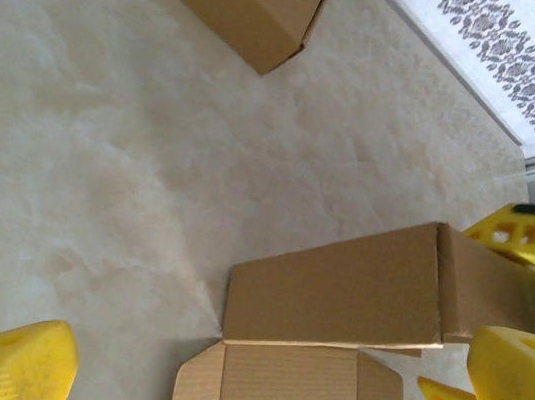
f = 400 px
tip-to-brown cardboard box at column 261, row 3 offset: left by 0.3 inches; up by 3.0 inches; forward by 9.9 inches
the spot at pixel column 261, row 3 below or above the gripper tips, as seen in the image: above
